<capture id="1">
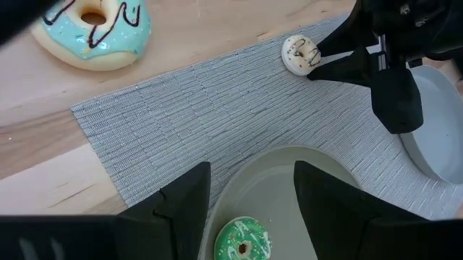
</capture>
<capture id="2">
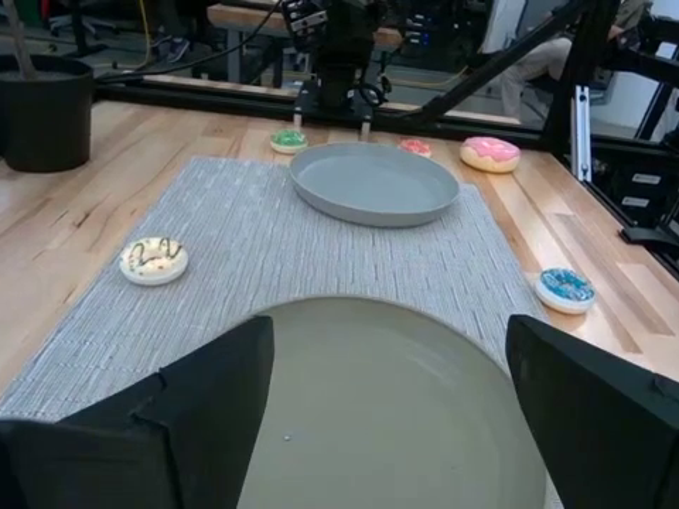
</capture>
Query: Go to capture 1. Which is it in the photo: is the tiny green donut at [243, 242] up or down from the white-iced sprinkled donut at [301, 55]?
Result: Down.
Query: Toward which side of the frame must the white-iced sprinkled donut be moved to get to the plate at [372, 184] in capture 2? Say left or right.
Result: Right.
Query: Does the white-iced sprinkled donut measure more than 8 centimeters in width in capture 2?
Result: Nope.
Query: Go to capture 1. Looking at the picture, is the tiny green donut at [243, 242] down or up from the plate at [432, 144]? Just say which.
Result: Down.
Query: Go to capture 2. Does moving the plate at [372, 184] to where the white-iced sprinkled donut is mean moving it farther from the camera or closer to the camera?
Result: Closer.
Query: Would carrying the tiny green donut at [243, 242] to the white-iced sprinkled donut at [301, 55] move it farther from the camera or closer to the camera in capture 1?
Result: Farther.
